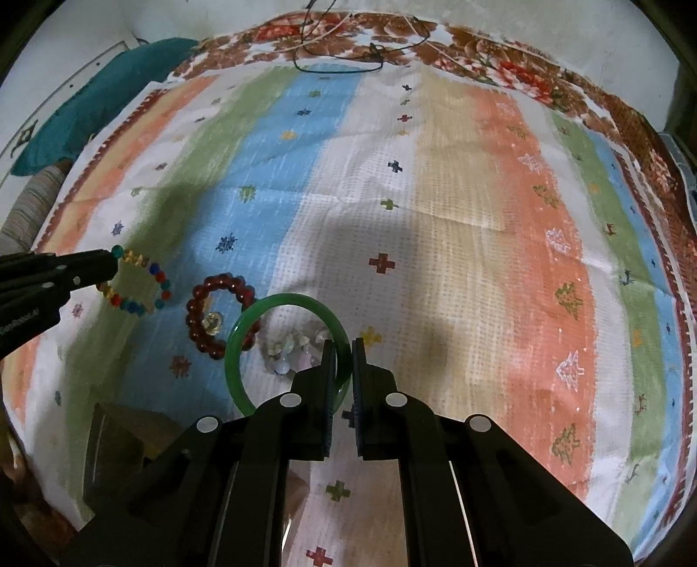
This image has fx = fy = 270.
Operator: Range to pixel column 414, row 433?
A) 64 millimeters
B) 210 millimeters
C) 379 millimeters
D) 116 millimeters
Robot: A
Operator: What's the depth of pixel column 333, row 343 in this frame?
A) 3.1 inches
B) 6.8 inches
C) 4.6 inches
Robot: C
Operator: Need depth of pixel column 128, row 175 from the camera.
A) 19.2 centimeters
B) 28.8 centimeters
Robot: B
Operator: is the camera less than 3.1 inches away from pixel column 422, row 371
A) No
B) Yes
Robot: A
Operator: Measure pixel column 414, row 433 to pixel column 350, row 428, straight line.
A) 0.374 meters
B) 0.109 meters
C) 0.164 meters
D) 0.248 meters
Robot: B
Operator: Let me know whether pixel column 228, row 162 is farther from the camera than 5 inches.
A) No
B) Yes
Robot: B
